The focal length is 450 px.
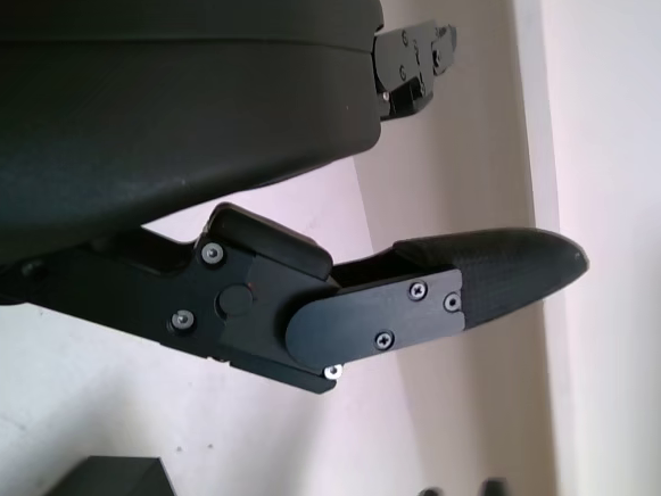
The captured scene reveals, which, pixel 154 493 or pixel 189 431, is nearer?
pixel 154 493

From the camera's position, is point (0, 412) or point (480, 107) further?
point (480, 107)

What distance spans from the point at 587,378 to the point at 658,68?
13.32 inches

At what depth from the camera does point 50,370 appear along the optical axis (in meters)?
0.179

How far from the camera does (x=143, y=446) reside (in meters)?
0.214

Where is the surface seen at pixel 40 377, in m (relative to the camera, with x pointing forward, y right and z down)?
(0.175, -0.112, 0.050)

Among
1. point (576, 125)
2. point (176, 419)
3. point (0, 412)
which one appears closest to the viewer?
point (0, 412)

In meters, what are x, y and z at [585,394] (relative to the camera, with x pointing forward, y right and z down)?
(0.523, 0.304, 0.175)

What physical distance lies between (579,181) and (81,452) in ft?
1.459

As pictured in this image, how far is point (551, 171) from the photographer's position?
42.8cm

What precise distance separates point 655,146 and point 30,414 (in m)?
0.494

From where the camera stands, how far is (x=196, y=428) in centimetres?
25.2

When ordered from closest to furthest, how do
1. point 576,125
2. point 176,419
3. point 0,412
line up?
1. point 0,412
2. point 176,419
3. point 576,125

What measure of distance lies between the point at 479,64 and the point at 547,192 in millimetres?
143

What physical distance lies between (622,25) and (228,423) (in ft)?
1.440

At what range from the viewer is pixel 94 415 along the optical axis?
0.634 ft

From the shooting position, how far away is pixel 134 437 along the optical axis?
0.209 meters

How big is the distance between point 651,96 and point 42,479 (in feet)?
1.629

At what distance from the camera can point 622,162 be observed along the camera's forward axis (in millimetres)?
408

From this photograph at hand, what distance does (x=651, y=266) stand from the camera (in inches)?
17.34

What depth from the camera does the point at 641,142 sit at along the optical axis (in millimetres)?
398

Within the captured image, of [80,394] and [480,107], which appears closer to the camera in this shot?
[80,394]

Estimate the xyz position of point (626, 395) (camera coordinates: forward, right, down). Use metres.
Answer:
(0.508, 0.344, 0.171)
